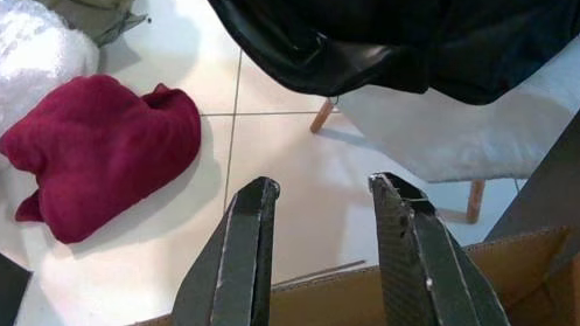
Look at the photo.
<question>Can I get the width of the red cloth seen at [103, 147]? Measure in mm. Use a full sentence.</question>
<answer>In reality, the red cloth seen at [103, 147] is 327 millimeters wide.</answer>
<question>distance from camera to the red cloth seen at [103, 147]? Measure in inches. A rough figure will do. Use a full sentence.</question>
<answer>Measured from the camera, the red cloth seen at [103, 147] is 33 inches away.</answer>
